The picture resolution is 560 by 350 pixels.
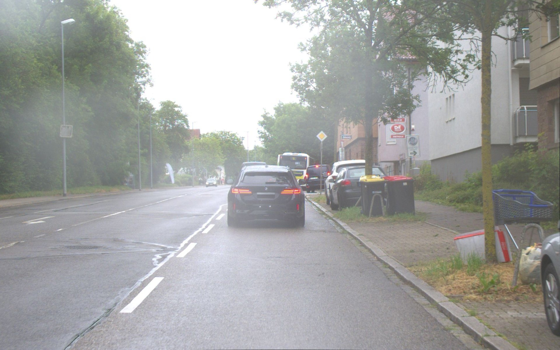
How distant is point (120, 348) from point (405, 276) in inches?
249

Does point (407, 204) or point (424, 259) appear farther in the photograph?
point (407, 204)

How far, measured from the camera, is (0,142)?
52988 millimetres

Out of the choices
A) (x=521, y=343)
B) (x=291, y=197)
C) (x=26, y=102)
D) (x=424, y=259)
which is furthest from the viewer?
(x=26, y=102)

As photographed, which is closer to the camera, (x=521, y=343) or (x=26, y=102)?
(x=521, y=343)

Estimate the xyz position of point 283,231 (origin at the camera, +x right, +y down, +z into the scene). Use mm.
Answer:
(128, 1395, 23325)

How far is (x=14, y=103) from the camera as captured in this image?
48927 millimetres

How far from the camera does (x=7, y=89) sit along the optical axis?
160 feet

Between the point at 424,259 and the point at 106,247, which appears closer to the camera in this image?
the point at 424,259

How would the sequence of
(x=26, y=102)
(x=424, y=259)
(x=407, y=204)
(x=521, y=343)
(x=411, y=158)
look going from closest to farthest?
1. (x=521, y=343)
2. (x=424, y=259)
3. (x=407, y=204)
4. (x=26, y=102)
5. (x=411, y=158)

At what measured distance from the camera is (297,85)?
50.7 meters

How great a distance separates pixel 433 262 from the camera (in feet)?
48.2

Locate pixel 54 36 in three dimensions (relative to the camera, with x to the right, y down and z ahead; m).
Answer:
(-13.82, -8.26, 61.63)

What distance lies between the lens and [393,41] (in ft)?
93.8

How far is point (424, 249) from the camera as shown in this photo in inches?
687

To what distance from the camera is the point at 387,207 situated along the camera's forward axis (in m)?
26.4

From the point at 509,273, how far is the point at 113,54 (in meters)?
66.3

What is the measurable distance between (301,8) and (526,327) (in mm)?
20070

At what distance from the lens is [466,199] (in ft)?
109

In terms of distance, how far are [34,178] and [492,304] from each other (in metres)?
50.1

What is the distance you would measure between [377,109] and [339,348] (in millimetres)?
19882

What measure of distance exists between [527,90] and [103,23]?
4669 cm

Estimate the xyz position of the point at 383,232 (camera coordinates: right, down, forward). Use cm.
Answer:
(233, 134, 2211)
